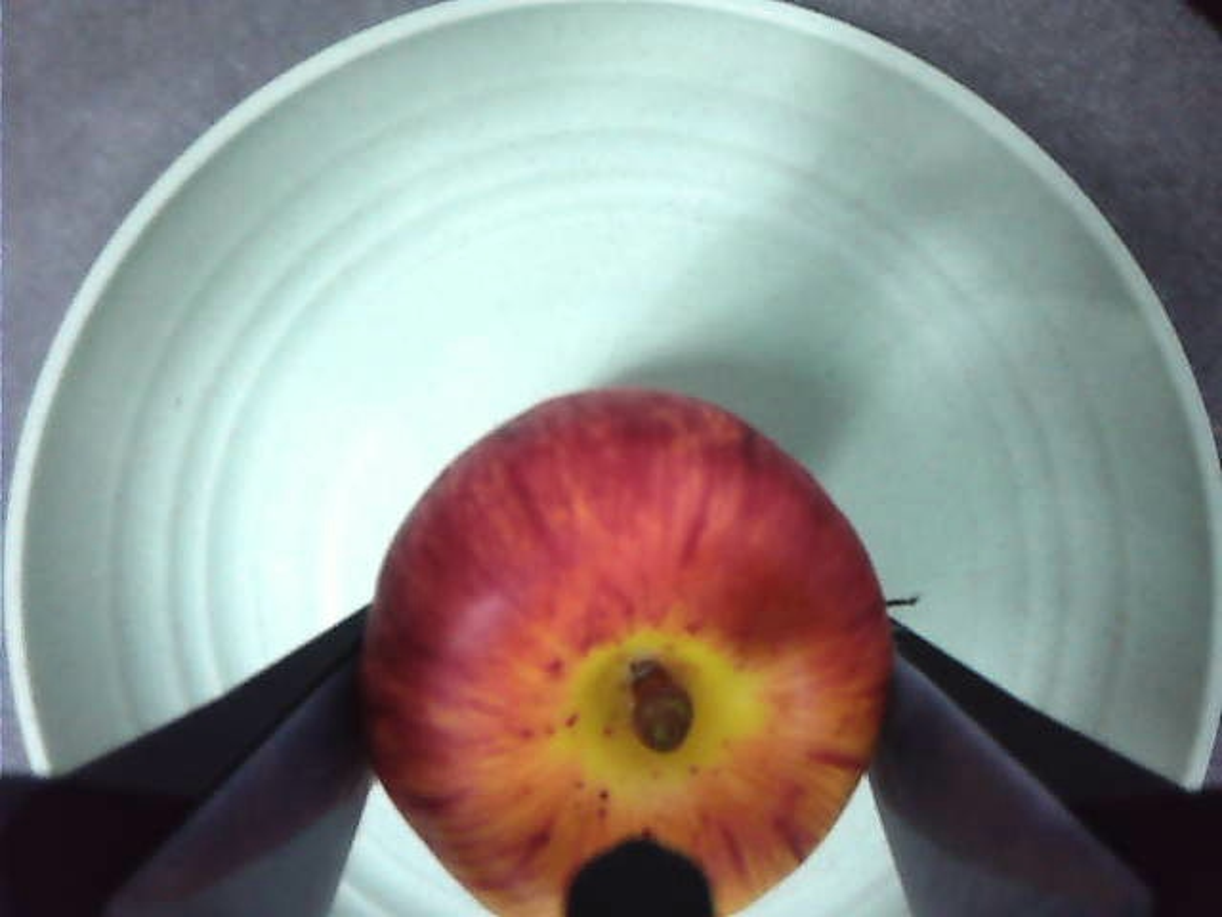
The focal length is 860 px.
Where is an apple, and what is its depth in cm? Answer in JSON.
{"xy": [631, 631], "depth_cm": 9.6}
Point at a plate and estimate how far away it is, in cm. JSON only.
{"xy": [499, 205], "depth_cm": 15.3}
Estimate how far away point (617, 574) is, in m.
0.095
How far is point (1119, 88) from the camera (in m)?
0.158
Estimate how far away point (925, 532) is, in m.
0.157
